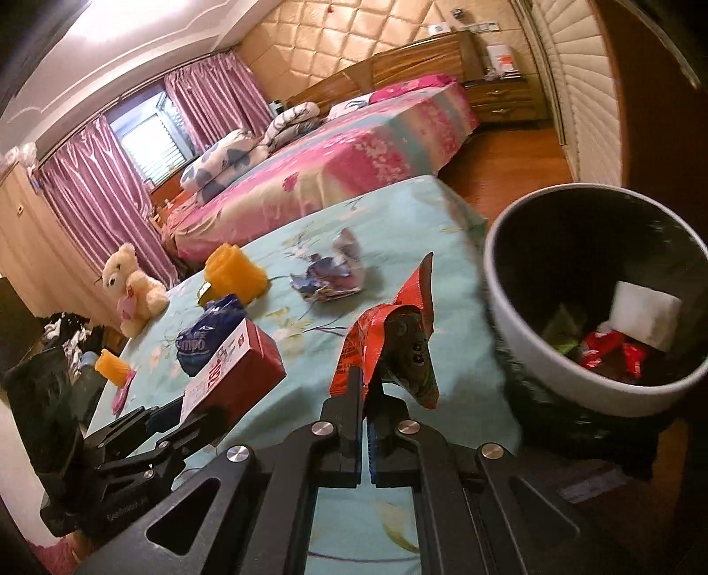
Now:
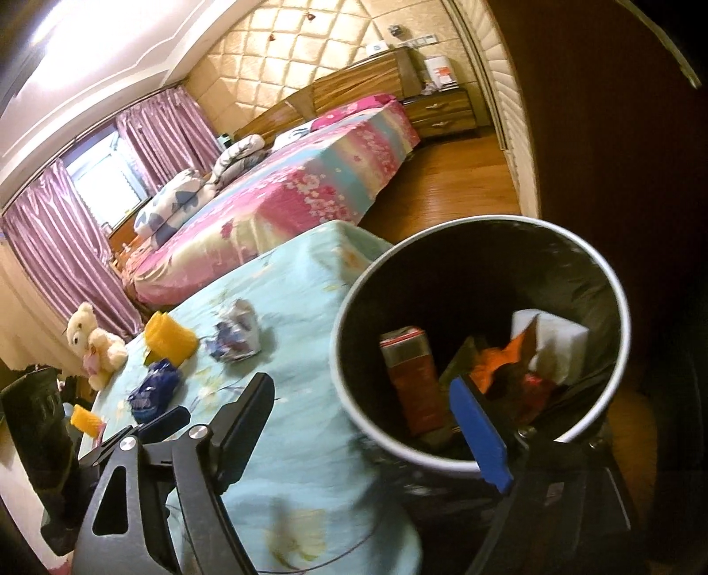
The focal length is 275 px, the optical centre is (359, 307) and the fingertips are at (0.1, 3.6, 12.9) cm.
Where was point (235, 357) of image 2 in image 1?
[332, 294]
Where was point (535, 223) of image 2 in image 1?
[642, 198]
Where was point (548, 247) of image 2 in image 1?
[651, 223]
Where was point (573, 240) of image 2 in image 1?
[674, 218]
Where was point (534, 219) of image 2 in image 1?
[641, 195]
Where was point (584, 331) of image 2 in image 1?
[679, 304]
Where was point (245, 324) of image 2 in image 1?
[353, 255]
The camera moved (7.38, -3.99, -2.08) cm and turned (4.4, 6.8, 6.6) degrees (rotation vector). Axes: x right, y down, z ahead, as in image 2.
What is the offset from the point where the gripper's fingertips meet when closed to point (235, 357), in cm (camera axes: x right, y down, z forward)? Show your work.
Same point in image 1: (332, 294)
Lens distortion: too large to triangulate
Depth by eye ≈ 25.2 cm
Right of the camera ≈ -12.5 cm
Down from the camera ≈ 5.1 cm
From the fingertips = (right, down, depth) - fingertips = (-12.5, 5.1, 25.2) - (0.1, 3.6, 12.9) = (-12.6, 1.5, 12.3) cm
Is that point where the fingertips would close? no
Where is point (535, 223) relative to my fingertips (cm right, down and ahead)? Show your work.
Same point in image 1: (642, 198)
Lens distortion: too large to triangulate
Depth by eye ≈ 16.5 cm
Right of the camera ≈ 12.9 cm
Down from the camera ≈ -6.2 cm
From the fingertips = (right, down, depth) - fingertips = (12.9, -6.2, 16.5) - (0.1, 3.6, 12.9) = (12.8, -9.8, 3.6) cm
Is that point where the fingertips would close? no
